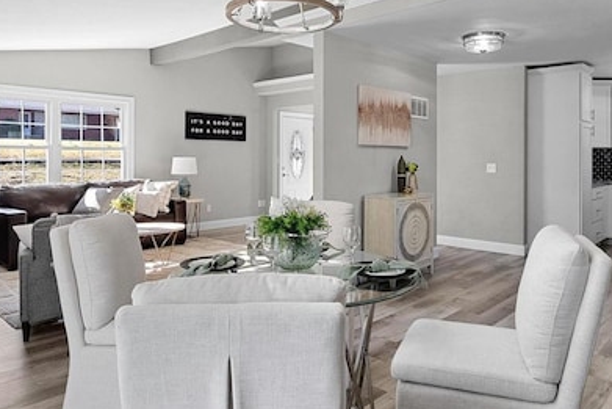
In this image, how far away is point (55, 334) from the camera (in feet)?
12.1

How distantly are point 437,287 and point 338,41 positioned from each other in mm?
2431

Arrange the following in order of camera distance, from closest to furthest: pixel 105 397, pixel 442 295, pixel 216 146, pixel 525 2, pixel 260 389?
pixel 260 389 < pixel 105 397 < pixel 525 2 < pixel 442 295 < pixel 216 146

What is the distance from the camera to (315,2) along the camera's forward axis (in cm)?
226

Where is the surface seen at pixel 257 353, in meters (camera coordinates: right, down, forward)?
(-0.10, 0.32, 1.18)

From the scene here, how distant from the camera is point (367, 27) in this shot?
4.40 m

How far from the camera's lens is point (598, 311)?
66.2 inches

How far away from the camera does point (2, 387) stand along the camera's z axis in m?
2.89

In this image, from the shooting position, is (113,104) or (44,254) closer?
(44,254)

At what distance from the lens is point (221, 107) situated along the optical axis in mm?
8529

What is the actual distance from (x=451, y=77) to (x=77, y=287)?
5.67 m

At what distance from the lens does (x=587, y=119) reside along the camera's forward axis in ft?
20.2

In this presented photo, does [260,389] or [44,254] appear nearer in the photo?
[260,389]

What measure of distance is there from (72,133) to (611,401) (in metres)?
6.76

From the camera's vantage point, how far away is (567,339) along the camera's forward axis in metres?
1.73

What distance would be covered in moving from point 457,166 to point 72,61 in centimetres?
527

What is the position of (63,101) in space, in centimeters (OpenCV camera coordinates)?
(-317, -137, 689)

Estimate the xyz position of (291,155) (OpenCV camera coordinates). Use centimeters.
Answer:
(-24, -87, 916)

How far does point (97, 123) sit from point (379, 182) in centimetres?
430

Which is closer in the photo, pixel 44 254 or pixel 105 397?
pixel 105 397

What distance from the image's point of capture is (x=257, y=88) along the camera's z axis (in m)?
8.90

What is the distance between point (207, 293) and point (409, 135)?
15.0 feet

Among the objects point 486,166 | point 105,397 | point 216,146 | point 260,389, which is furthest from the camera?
point 216,146
